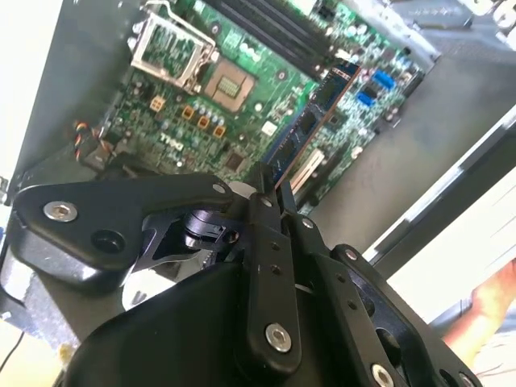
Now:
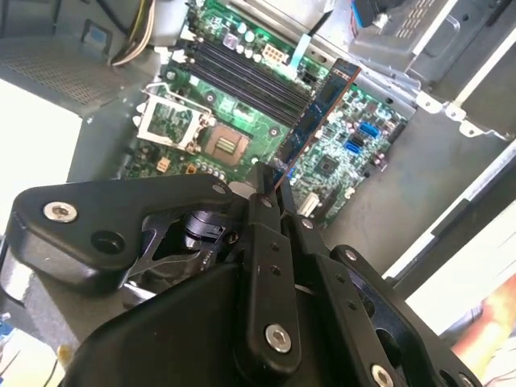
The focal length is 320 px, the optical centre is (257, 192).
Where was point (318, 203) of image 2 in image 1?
[323, 161]
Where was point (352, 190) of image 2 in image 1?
[360, 149]
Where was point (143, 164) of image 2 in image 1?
[135, 103]
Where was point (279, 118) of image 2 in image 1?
[288, 58]
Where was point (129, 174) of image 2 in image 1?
[118, 114]
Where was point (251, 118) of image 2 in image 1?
[257, 57]
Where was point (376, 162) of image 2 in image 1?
[388, 118]
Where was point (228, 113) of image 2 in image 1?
[233, 49]
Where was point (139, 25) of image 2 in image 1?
out of view
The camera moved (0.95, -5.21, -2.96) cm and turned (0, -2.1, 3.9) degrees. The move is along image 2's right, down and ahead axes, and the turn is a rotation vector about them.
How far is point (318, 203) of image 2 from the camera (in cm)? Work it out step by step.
In image 1: (323, 161)
Lens distortion: small
Corrected for the turn = (323, 161) rotated by (0, 2.1, -3.9) degrees = (333, 156)
Disparity in y = 156 - 203 = -47 px
Pixels from centre = 156 - 192 = -36 px
Depth = (focal length · move down - pixels from centre · move ahead) / disparity = (320 · (-5.21) - (-36) · (-2.96)) / (-47) = (-1667.2 - 106.56) / (-47) = -1773.76 / (-47) = 37.7 cm
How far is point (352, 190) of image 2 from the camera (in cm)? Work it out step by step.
In image 1: (360, 149)
Lens distortion: small
Corrected for the turn = (360, 149) rotated by (0, 2.1, -3.9) degrees = (370, 141)
Disparity in y = 141 - 190 = -49 px
Pixels from centre = 141 - 192 = -51 px
Depth = (focal length · move down - pixels from centre · move ahead) / disparity = (320 · (-5.21) - (-51) · (-2.96)) / (-49) = (-1667.2 - 150.96) / (-49) = -1818.16 / (-49) = 37.1 cm
